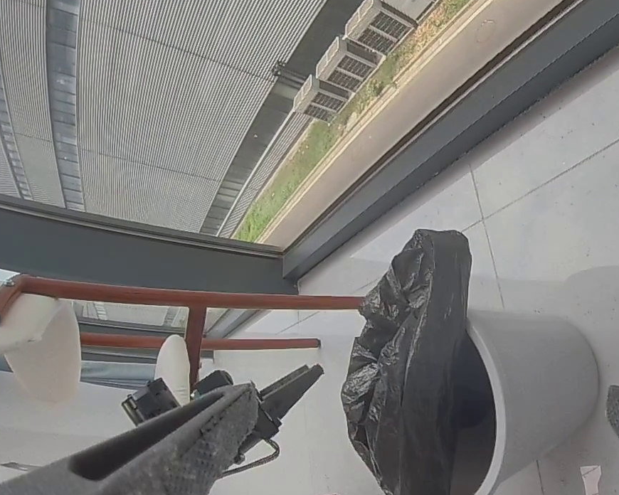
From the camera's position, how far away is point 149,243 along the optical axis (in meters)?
1.072

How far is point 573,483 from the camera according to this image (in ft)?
1.160

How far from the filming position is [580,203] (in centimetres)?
40.2

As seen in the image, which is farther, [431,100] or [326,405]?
[326,405]

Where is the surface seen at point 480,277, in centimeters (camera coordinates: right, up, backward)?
(27.3, -5.3, -55.9)

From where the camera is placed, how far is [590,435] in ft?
1.142

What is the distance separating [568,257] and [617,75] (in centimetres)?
27.1

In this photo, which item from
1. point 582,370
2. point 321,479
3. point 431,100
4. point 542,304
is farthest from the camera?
point 321,479

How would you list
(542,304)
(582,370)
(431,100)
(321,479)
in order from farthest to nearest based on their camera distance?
(321,479)
(431,100)
(542,304)
(582,370)

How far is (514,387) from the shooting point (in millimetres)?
257

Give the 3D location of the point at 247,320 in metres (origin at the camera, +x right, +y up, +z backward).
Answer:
(-0.290, -0.328, -1.737)

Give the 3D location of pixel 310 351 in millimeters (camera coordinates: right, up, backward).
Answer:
(-6, -302, -1094)

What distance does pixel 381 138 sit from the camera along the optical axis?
727mm

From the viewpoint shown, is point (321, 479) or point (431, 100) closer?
point (431, 100)

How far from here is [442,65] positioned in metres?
0.540

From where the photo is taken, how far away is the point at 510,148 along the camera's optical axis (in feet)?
1.723

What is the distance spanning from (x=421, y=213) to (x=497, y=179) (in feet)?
0.642

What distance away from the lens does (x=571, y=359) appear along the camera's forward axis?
324 mm

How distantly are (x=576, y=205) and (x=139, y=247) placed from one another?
1.062 m

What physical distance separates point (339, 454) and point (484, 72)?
0.924 metres

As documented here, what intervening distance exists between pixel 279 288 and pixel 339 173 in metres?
0.491

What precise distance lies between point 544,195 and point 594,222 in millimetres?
94

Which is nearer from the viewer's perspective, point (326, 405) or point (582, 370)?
point (582, 370)
